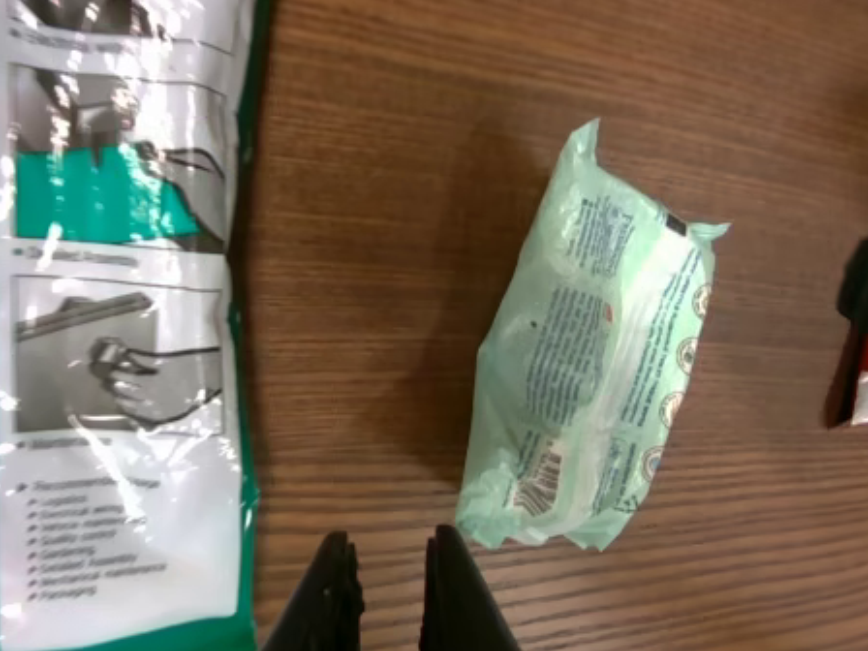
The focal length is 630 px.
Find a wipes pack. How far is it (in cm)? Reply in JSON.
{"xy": [589, 347], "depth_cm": 19.1}
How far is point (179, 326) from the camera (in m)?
0.155
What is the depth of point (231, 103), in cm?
15.3
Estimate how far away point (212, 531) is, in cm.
17.4
